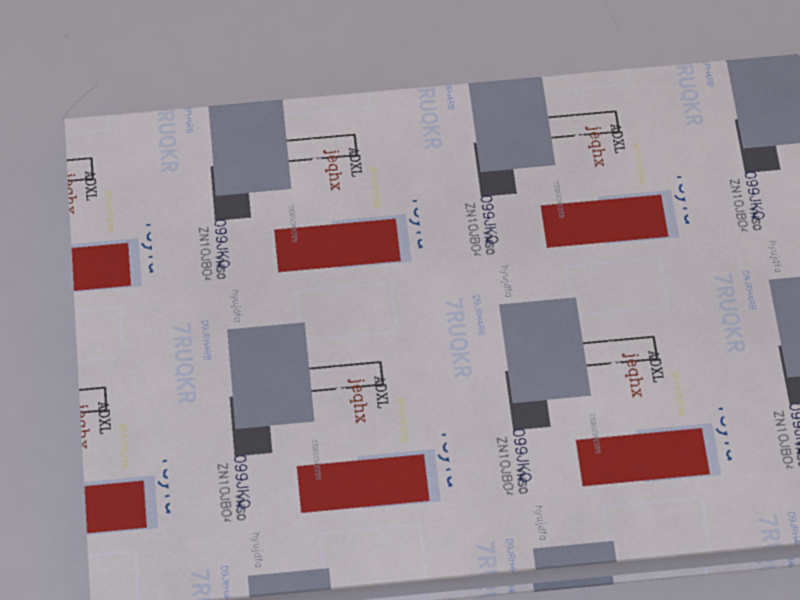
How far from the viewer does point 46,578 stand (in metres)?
0.612

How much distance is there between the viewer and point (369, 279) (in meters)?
0.635

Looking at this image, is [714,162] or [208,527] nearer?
[208,527]

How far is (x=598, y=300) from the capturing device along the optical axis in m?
0.632

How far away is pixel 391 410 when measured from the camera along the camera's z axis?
24.35 inches

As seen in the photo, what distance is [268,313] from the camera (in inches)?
24.83

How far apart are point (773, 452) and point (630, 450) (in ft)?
0.096

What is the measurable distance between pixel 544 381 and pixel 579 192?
1.86 inches

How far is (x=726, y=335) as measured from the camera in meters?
0.627

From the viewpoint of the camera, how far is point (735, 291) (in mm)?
633

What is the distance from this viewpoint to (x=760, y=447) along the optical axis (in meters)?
0.613

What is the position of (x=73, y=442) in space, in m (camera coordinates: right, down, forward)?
(-0.068, 0.030, 0.628)

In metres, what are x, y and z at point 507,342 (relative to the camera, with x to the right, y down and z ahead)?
(0.022, 0.009, 0.627)

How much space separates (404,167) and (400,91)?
2.0 cm

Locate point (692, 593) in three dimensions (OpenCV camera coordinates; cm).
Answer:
(5.9, 6.0, 60.9)

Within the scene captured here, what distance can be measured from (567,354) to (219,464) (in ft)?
0.249

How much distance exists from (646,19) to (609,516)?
0.133 metres

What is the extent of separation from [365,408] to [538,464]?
3.8cm

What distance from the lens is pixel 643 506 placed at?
1.991 feet
